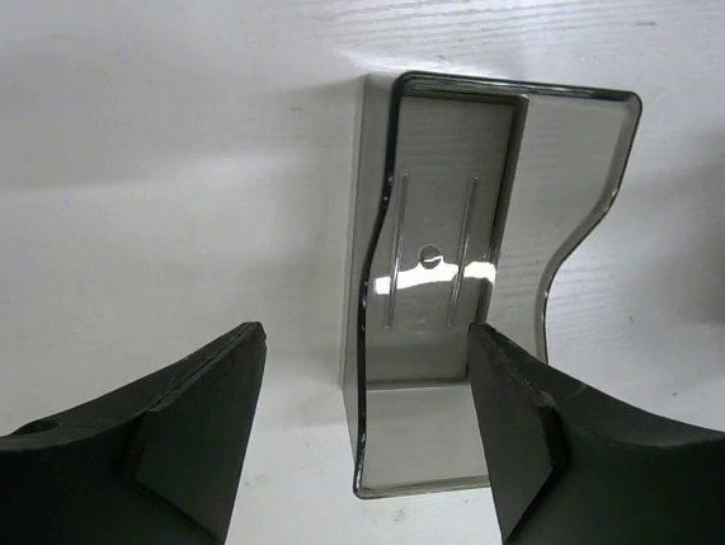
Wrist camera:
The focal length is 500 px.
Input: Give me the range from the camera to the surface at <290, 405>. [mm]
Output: Roughly 250 mm
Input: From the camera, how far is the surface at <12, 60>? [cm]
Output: Roughly 17.2 cm
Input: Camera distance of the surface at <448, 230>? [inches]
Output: Roughly 8.8 in
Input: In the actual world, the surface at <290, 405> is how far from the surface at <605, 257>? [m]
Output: Roughly 0.175 m
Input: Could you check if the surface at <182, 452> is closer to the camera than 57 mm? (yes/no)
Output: No
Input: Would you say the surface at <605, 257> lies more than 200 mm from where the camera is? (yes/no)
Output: Yes
